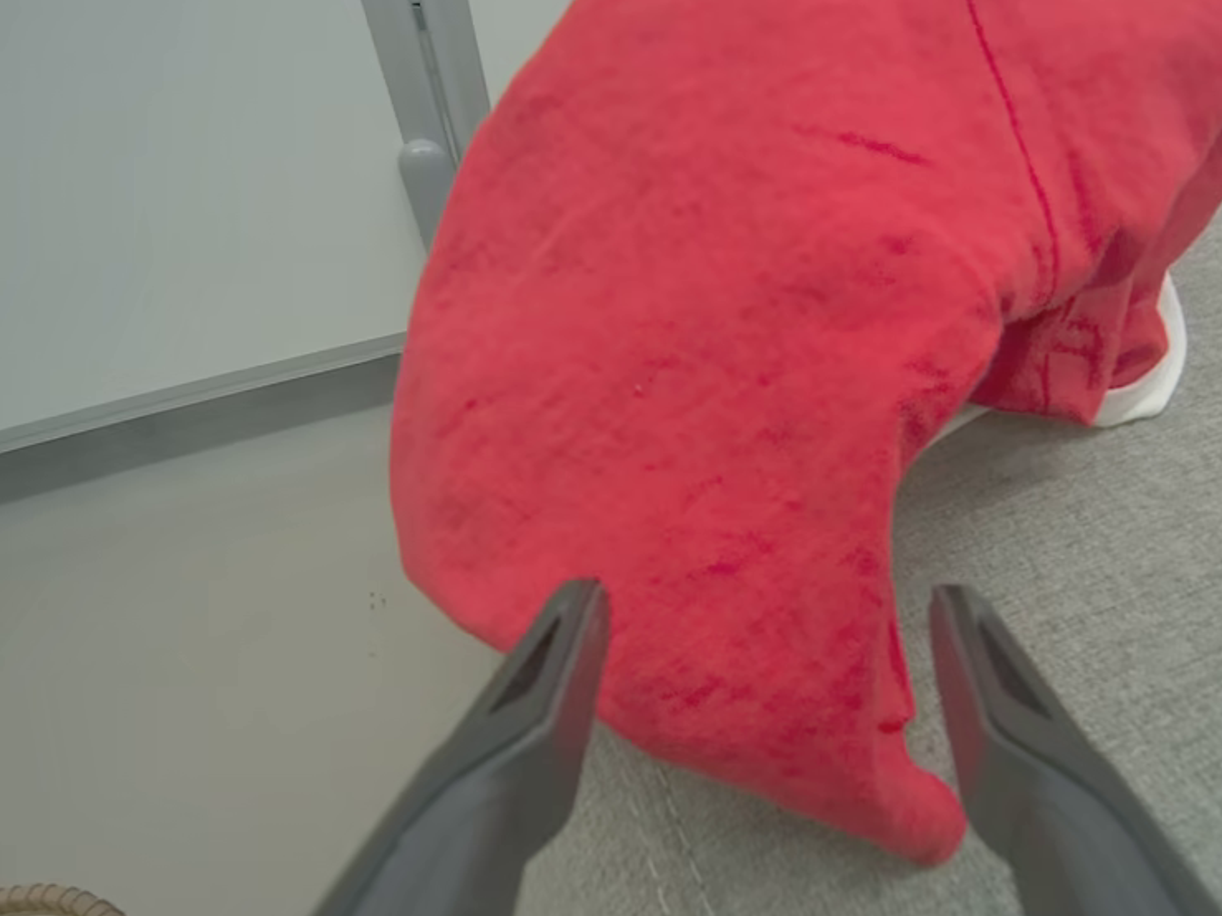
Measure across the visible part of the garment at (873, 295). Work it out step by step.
True size: about 14.4 cm
Edge pixels: (485, 123), (1138, 413)
Size in pixels = sqrt((1138 - 485)^2 + (413 - 123)^2) = 714 px
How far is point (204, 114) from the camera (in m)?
0.59
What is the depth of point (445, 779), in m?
0.08
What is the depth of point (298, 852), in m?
0.49
